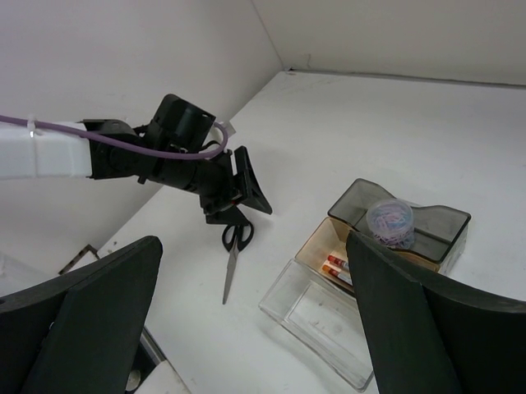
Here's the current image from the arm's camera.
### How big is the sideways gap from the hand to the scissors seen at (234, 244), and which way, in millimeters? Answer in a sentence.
The lateral move that lines the hand up with the scissors seen at (234, 244) is 47 millimeters to the left.

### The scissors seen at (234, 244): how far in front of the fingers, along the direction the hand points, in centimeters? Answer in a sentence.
Along where the gripper points, the separation between its tips and the scissors seen at (234, 244) is 23.3 centimeters.

